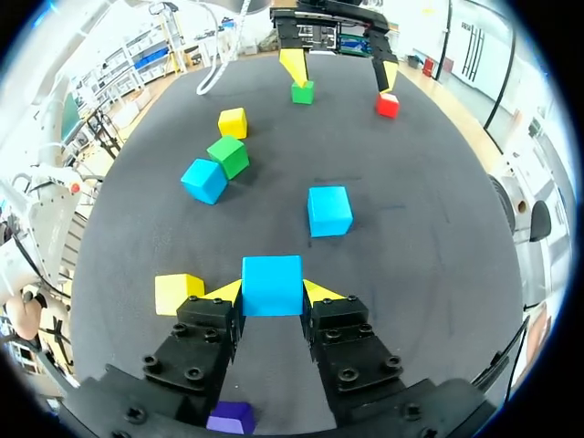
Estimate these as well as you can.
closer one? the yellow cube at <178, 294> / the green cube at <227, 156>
The yellow cube
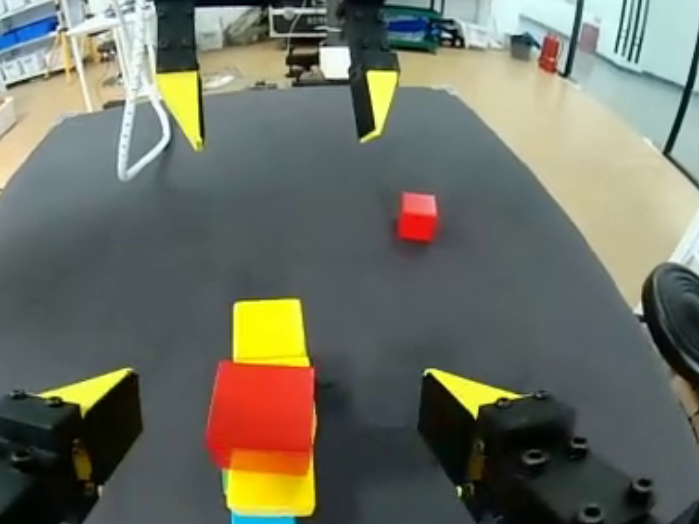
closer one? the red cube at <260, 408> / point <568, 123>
The red cube at <260, 408>
